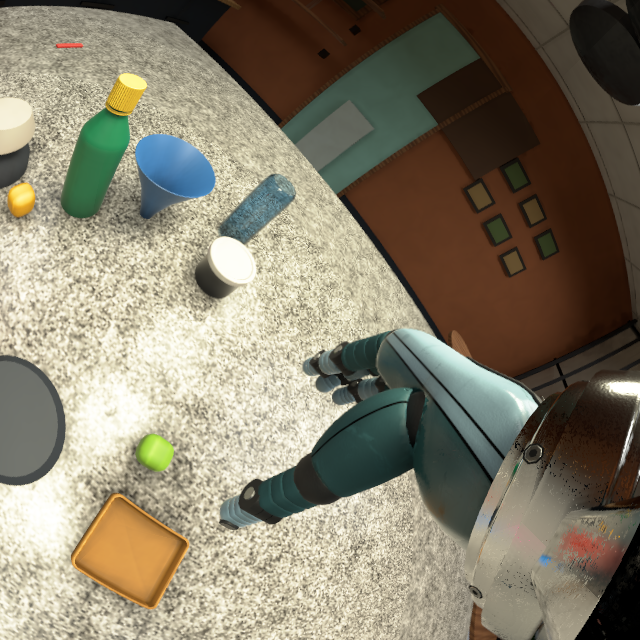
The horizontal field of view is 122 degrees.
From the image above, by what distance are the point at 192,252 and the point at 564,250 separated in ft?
14.349

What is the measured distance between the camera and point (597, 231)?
8.694 ft

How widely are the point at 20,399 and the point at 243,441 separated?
0.258 meters

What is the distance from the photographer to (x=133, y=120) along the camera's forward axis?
0.388 metres

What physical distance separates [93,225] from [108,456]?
27.0 cm

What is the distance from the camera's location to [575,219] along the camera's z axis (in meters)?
2.718

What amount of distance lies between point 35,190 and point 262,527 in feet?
1.654

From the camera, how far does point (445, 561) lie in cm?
55.2

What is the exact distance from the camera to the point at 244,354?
0.403m

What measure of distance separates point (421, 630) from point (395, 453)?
29.22 inches

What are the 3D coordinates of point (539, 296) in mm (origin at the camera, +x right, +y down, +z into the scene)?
(3103, -332, 3455)

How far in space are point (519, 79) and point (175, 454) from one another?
164.13 inches

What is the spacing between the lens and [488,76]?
217.6 cm

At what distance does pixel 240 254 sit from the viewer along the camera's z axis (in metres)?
0.398

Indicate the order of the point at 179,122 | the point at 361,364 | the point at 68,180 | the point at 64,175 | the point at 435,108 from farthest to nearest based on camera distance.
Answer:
1. the point at 435,108
2. the point at 179,122
3. the point at 64,175
4. the point at 68,180
5. the point at 361,364

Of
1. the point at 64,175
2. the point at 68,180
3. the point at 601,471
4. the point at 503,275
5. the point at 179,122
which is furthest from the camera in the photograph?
the point at 503,275

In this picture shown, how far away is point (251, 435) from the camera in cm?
35.4

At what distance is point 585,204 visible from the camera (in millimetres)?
2557

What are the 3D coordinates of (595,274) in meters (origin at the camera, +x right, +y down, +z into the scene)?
(3.889, -0.642, 2.944)

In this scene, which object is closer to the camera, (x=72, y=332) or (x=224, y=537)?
(x=72, y=332)

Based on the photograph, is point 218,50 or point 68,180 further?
point 218,50

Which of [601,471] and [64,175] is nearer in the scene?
[601,471]

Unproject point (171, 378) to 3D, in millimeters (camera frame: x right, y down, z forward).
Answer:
(-167, 66, 306)
